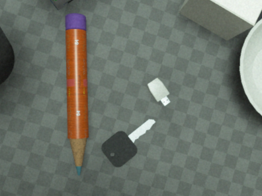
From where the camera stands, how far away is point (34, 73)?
0.923 feet

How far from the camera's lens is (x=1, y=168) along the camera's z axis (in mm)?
275

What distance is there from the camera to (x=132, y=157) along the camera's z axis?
287 millimetres

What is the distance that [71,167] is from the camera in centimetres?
28.1

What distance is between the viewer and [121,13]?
29.2 cm

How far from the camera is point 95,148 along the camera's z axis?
0.931ft

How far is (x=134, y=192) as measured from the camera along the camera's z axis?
28.6 centimetres

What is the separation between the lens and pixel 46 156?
279 mm
